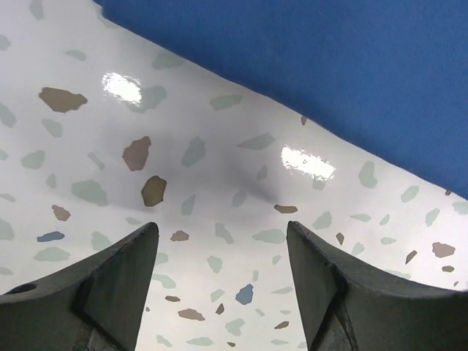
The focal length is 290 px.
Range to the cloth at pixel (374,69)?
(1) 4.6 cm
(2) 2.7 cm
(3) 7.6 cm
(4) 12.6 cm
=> 4
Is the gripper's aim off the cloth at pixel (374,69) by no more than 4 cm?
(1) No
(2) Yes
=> 1
